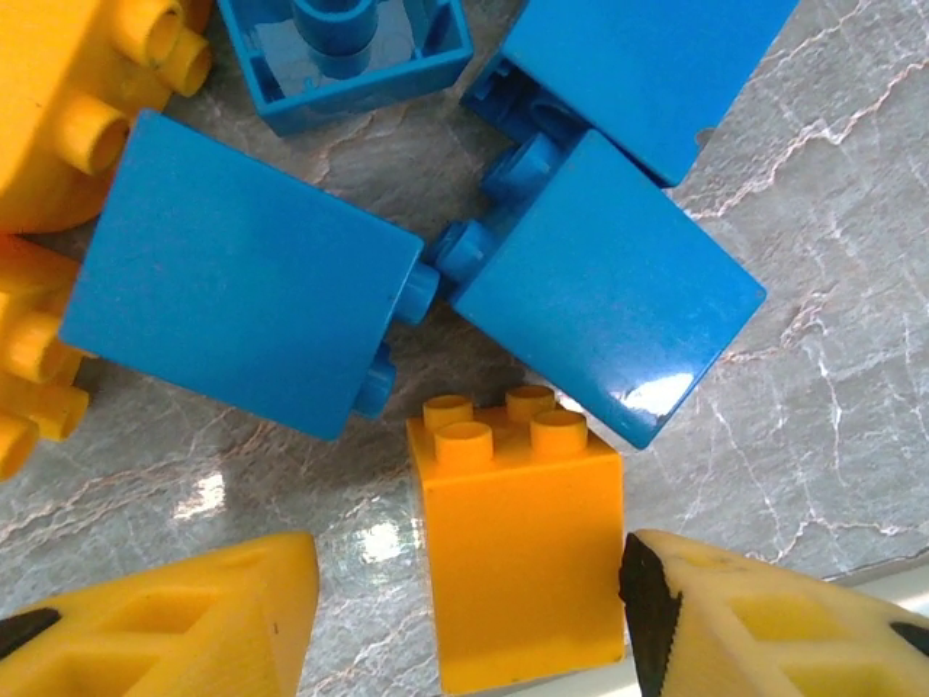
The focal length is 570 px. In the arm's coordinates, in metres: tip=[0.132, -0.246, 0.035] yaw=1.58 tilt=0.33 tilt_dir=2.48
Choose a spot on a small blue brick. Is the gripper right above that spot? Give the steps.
Small blue brick: pixel (237, 283)
Going straight down, the gripper lands at: (464, 561)
Gap right in the picture ≈ -0.030 m
Gap up in the picture ≈ 0.046 m
Picture right, in the arm's axes = (cos(yaw), sin(yaw)) = (cos(1.58), sin(1.58)) = (-0.009, 1.000)
Picture up, in the arm's axes = (-sin(yaw), cos(yaw)) = (-1.000, -0.009)
Move = gap right × picture right + gap up × picture up = -0.030 × (-0.009, 1.000) + 0.046 × (-1.000, -0.009) = (-0.046, -0.030) m
New position = tip + move = (0.132, -0.246) + (-0.046, -0.030) = (0.086, -0.276) m
Distance to move = √((-0.046)² + (-0.030)²) = 0.055 m
Lined up (within 0.02 m)? 0.055 ≥ 0.02, so no
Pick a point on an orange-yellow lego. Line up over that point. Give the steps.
Orange-yellow lego: pixel (520, 485)
Going straight down, the gripper lands at: (464, 561)
Gap right in the picture ≈ 0.008 m
Gap up in the picture ≈ 0.015 m
Picture right, in the arm's axes = (cos(yaw), sin(yaw)) = (cos(1.58), sin(1.58)) = (-0.009, 1.000)
Picture up, in the arm's axes = (-sin(yaw), cos(yaw)) = (-1.000, -0.009)
Move = gap right × picture right + gap up × picture up = 0.008 × (-0.009, 1.000) + 0.015 × (-1.000, -0.009) = (-0.015, 0.008) m
New position = tip + move = (0.132, -0.246) + (-0.015, 0.008) = (0.117, -0.238) m
Distance to move = √((-0.015)² + 0.008²) = 0.017 m
Lined up before the move (within 0.02 m)? 0.017 < 0.02, so yes
